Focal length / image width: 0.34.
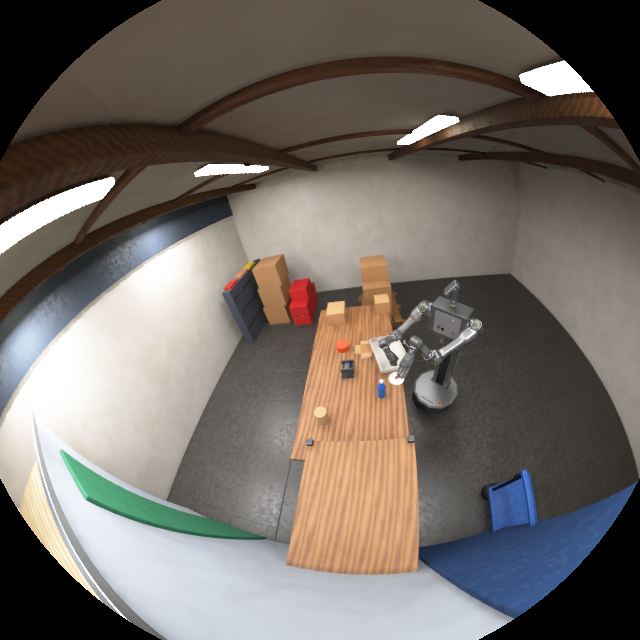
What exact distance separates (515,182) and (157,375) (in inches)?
314.94

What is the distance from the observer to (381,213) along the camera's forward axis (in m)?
4.077

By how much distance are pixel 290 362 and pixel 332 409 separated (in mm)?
1859

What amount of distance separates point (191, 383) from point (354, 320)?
2.737 meters

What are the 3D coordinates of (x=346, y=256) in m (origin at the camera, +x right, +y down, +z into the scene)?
(0.612, -1.467, 4.798)

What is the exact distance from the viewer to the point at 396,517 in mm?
844

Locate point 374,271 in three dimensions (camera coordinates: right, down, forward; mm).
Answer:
(888, -791, 3371)

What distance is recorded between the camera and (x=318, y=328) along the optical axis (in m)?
2.932

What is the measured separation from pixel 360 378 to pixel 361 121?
7.470 ft

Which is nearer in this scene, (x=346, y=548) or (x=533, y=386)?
(x=346, y=548)

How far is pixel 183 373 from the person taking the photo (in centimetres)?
281.1

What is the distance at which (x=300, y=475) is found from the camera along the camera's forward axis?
6.681ft

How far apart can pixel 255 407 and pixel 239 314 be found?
5.804 feet

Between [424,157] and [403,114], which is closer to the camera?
[403,114]

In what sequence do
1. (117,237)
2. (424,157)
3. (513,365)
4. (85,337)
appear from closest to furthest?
(85,337), (117,237), (513,365), (424,157)

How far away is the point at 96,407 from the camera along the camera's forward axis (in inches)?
50.97

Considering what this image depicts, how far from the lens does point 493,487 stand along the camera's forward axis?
1.135m

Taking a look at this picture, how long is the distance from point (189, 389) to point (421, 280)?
540.9 centimetres

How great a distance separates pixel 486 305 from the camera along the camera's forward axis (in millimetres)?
3543

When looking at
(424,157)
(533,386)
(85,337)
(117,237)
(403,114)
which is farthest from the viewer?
(424,157)

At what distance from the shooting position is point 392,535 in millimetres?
751

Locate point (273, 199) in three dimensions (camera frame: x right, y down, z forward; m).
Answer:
(-1.022, -2.649, 4.146)
